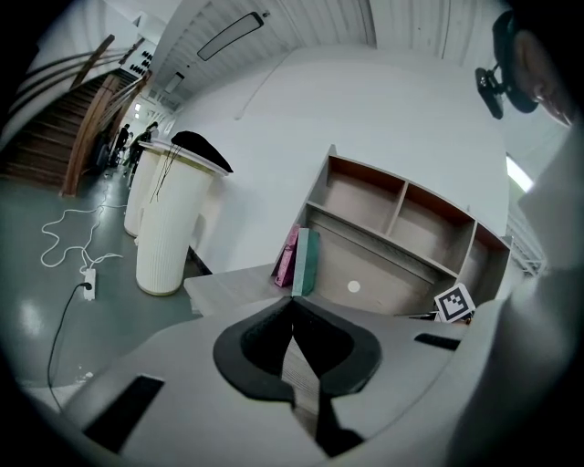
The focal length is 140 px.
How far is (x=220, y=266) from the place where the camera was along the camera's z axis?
0.873m

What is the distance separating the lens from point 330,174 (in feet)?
2.003

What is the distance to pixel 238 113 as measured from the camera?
40.25 inches

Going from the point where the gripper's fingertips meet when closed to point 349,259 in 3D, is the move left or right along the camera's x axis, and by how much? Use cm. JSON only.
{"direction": "right", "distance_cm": 24.3}

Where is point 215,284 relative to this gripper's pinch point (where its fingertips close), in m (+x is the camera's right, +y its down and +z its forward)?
(-0.216, 0.098, 0.236)

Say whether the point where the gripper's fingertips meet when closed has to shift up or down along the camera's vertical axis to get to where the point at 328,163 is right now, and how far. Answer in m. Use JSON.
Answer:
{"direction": "up", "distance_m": 0.334}

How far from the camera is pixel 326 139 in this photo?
0.650 metres

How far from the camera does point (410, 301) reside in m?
0.423

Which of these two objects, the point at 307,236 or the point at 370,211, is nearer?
the point at 307,236

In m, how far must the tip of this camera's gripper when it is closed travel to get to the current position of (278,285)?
0.423

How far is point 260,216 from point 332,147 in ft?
1.659

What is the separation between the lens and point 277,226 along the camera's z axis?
0.714 meters

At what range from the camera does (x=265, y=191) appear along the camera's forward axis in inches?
30.47

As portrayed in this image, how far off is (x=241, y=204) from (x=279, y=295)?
2.016ft

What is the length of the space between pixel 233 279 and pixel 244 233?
435 mm

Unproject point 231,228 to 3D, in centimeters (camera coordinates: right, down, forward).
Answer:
(-38.1, -1.3, 85.9)

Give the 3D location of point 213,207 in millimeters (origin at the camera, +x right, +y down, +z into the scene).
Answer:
(-587, -177, 971)

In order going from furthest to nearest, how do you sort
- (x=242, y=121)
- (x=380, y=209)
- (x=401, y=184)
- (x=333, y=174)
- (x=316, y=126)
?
(x=242, y=121) → (x=316, y=126) → (x=333, y=174) → (x=380, y=209) → (x=401, y=184)

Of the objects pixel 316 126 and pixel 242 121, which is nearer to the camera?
pixel 316 126

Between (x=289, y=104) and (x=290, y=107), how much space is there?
0.128 ft

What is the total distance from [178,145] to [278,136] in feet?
1.985

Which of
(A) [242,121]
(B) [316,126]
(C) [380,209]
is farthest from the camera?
(A) [242,121]

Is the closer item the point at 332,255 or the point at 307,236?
the point at 307,236

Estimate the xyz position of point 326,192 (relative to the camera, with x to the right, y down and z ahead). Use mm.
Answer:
(171, -178, 625)

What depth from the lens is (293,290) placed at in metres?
0.462

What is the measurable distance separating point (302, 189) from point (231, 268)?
0.648 m

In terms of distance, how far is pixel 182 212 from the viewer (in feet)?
1.768
